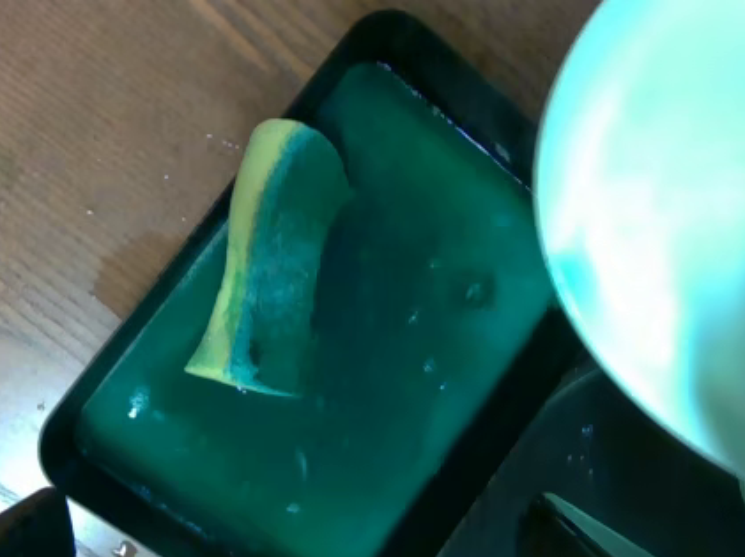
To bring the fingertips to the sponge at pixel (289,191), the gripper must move 0.2 centimeters to the left, 1.4 centimeters up and 17.0 centimeters forward.
